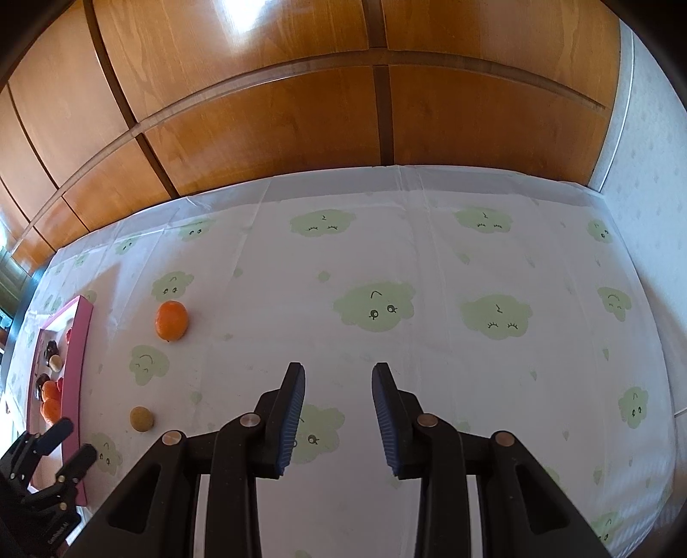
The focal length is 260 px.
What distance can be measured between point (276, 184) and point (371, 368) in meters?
0.279

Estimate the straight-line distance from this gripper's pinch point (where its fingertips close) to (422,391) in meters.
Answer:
0.083

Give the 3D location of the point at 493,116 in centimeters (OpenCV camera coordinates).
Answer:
(21.1, -24.9, 24.5)

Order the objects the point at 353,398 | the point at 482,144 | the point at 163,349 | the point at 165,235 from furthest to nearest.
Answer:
the point at 165,235 > the point at 482,144 > the point at 163,349 > the point at 353,398

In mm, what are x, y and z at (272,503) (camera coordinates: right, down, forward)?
(-47, 146, 144)

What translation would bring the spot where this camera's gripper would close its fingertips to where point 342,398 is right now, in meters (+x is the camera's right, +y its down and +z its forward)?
(0.002, 0.035, 0.054)

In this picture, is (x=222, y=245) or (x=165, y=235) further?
(x=165, y=235)

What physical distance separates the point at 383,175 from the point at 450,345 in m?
0.233

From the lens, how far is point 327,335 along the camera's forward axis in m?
0.212

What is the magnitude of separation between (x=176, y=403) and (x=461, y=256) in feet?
0.991

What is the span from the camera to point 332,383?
0.191m

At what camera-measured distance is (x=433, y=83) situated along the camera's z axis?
8.98 inches

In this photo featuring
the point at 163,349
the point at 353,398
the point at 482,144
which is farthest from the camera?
the point at 482,144

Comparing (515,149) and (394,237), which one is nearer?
(394,237)

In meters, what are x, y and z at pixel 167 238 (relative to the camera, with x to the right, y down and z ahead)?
(-0.252, -0.091, 0.323)

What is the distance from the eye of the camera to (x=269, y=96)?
26.2 centimetres

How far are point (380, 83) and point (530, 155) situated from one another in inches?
9.80

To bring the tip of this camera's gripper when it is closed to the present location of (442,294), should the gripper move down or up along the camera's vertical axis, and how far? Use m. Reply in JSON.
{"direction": "up", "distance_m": 0.041}

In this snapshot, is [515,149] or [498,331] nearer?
[498,331]

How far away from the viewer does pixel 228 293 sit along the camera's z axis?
0.820ft

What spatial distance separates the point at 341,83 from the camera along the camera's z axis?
0.245 metres

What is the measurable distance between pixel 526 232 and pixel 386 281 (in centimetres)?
18.4

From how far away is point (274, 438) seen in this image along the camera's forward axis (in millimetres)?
71

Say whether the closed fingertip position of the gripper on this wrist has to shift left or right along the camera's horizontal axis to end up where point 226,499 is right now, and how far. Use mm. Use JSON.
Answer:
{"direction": "left", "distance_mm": 28}

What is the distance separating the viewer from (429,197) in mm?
283

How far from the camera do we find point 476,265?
22.6 cm
